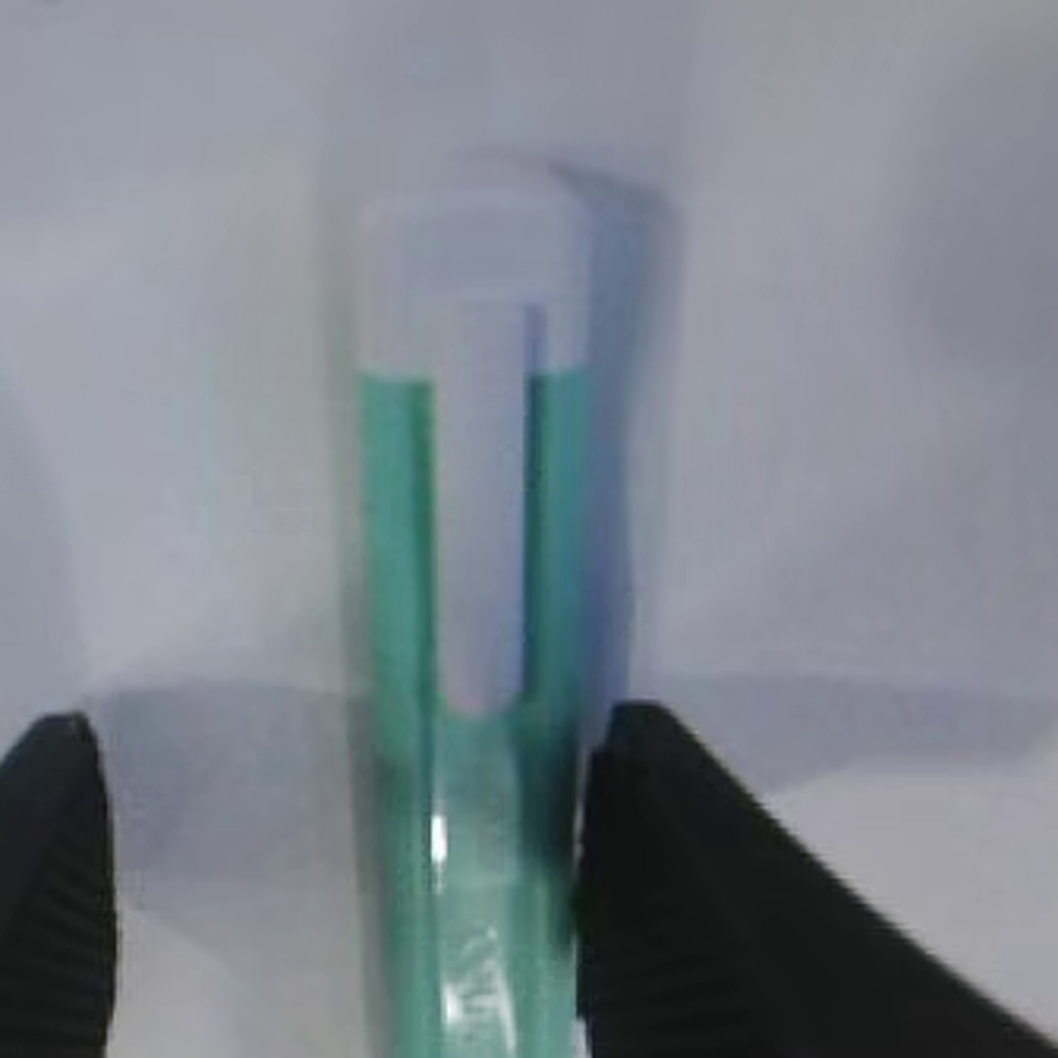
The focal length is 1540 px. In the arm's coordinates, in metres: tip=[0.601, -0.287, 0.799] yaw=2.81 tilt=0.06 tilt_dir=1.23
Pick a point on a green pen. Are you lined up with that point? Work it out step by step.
Green pen: at (473, 684)
Going straight down, the gripper lands at: (337, 730)
Offset right in the image ≈ 0.010 m
Offset up in the image ≈ 0.012 m
Image right, in the arm's axes = (cos(yaw), sin(yaw)) = (cos(2.81), sin(2.81)) = (-0.946, 0.326)
Image up, in the arm's axes = (-sin(yaw), cos(yaw)) = (-0.326, -0.946)
Move = offset right · image right + offset up · image up = 0.010 · (-0.946, 0.326) + 0.012 · (-0.326, -0.946) = (-0.013, -0.008) m
Target = tip + move = (0.601, -0.287) + (-0.013, -0.008) = (0.588, -0.295) m
Length of the move = √((-0.013)² + (-0.008)²) = 0.015 m
Lined up (within 0.02 m)? 0.015 < 0.02, so yes
